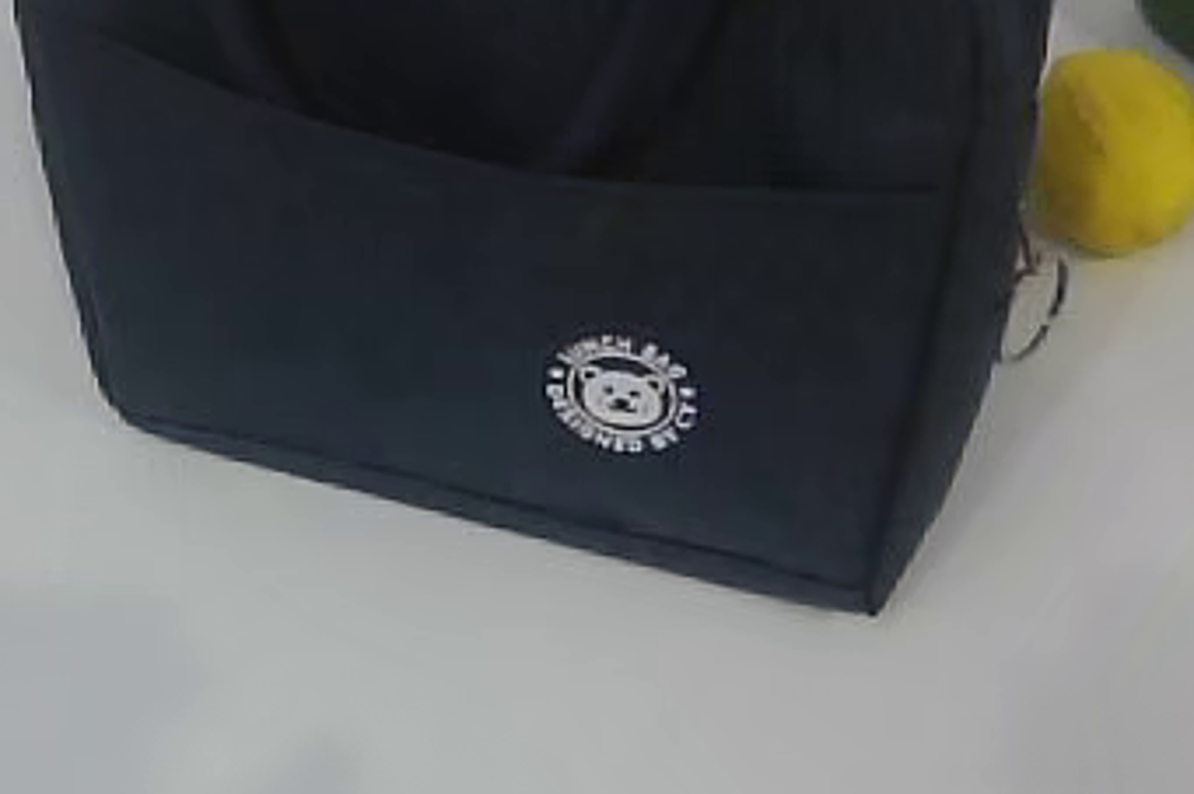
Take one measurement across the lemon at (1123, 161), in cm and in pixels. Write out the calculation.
True size ≈ 6.0 cm
Edges: (1123, 50), (1123, 253)
Apparent size = 253 − 50 = 203 px
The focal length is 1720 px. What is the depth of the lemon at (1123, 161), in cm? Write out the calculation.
Depth = focal length × true size ÷ apparent size = 1720 × 6.0 ÷ 203 = 50.8 cm
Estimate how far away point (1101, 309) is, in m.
0.49
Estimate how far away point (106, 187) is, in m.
0.40
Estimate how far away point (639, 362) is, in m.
0.38
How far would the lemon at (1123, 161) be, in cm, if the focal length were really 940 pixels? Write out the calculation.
Depth = focal length × true size ÷ apparent size = 940 × 6.0 ÷ 203 = 27.8 cm
